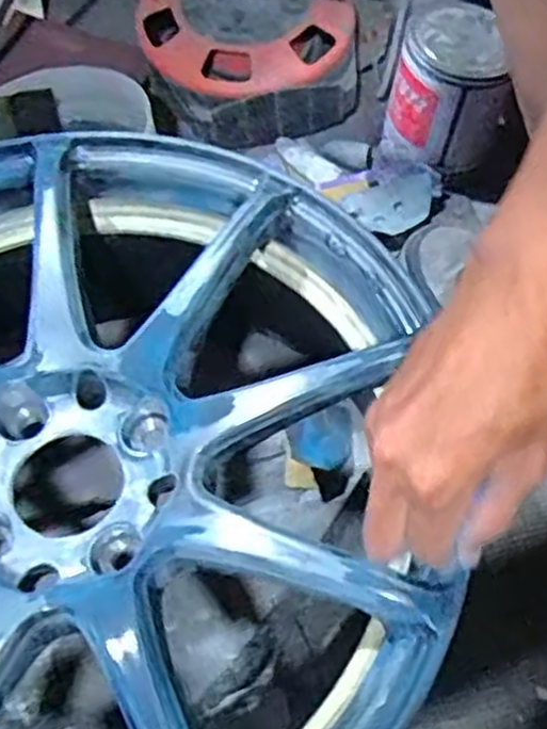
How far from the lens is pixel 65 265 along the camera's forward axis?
0.481 meters

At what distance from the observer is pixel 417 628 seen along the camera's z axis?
0.377 metres

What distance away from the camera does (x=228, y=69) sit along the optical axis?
0.734 meters

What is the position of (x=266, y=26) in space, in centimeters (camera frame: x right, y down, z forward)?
(-0.4, -31.0, 73.9)

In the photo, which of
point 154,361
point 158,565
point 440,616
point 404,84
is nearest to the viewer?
point 440,616

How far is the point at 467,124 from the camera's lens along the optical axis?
69.9 centimetres

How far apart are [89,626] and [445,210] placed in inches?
20.16

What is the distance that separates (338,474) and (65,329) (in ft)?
0.816

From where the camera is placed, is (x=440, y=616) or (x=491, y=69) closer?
(x=440, y=616)

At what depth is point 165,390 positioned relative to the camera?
0.458 meters

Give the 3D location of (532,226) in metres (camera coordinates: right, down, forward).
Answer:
(0.106, -0.056, 0.314)

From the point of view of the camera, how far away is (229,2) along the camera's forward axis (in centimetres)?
74.9

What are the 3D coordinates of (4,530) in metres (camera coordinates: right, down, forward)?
(-0.141, 0.089, 0.458)

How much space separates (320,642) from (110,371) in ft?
0.805

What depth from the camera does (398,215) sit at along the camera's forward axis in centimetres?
73.8

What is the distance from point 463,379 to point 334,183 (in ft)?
1.521

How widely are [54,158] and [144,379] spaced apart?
16.0cm

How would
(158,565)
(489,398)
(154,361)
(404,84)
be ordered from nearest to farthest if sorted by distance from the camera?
(489,398)
(158,565)
(154,361)
(404,84)

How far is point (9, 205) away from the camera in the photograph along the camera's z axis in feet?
1.767

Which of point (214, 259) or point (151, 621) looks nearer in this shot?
point (151, 621)

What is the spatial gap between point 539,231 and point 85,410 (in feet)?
0.920

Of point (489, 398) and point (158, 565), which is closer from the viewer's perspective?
point (489, 398)

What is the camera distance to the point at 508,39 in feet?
1.601
